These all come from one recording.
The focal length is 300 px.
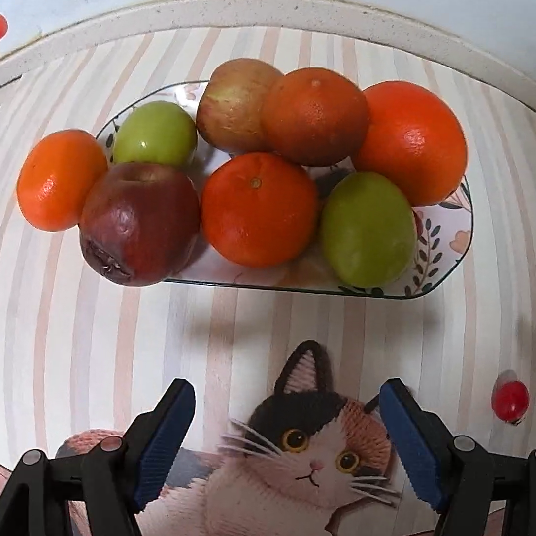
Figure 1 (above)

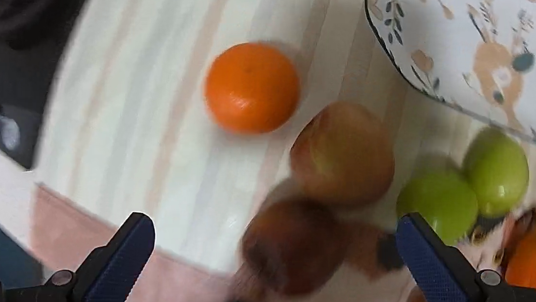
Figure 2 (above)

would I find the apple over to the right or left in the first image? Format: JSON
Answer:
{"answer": "left"}
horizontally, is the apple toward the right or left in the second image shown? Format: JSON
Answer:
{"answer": "right"}
